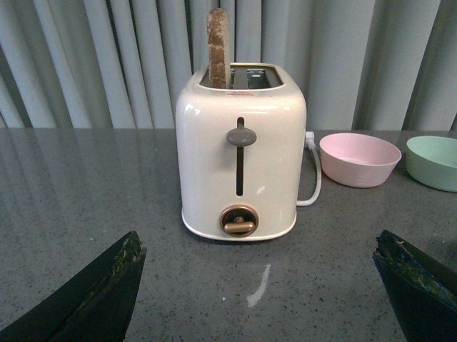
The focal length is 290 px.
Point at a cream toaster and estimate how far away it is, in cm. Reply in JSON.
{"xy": [240, 135], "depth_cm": 22.6}
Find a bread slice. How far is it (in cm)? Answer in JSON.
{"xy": [218, 19], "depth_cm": 29.9}
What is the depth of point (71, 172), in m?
0.471
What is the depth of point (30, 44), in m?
0.587
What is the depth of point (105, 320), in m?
0.076
